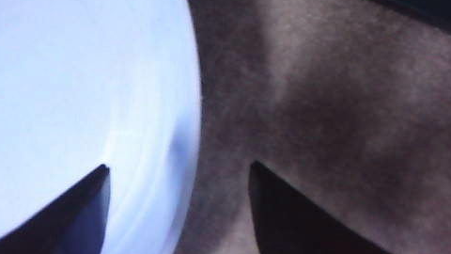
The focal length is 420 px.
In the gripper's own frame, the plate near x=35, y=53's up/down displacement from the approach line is 2 centimetres up.
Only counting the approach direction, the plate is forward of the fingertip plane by 6 centimetres.
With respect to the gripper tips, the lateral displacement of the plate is 6 centimetres left.
